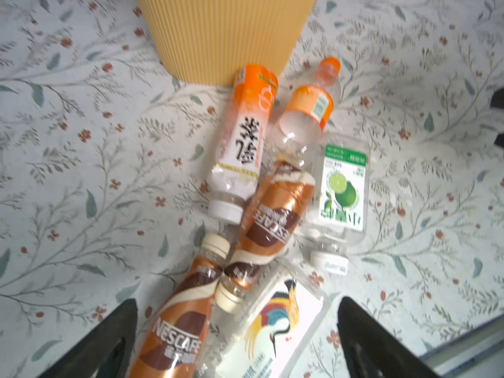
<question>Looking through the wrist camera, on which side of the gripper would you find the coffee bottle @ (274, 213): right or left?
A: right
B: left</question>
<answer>A</answer>
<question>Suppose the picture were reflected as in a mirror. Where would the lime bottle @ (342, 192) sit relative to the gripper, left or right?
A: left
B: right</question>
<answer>A</answer>
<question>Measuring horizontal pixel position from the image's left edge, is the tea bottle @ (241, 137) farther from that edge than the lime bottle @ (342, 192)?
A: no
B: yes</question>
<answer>A</answer>
